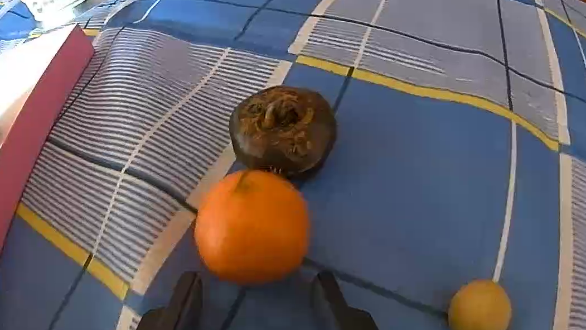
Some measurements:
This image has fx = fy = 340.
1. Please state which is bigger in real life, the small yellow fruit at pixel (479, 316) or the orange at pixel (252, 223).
orange
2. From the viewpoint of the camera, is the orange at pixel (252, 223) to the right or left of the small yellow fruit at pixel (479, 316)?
left
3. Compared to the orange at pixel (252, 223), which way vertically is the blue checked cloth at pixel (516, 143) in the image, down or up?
up
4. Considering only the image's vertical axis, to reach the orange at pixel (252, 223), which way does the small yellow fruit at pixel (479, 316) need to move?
up
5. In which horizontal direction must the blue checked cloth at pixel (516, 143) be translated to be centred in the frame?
left
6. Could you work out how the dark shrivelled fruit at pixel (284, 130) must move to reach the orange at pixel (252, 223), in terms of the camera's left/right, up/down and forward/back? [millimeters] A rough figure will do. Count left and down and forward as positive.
+12, +35, -35
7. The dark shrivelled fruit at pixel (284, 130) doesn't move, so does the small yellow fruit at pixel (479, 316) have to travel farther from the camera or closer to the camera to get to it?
farther
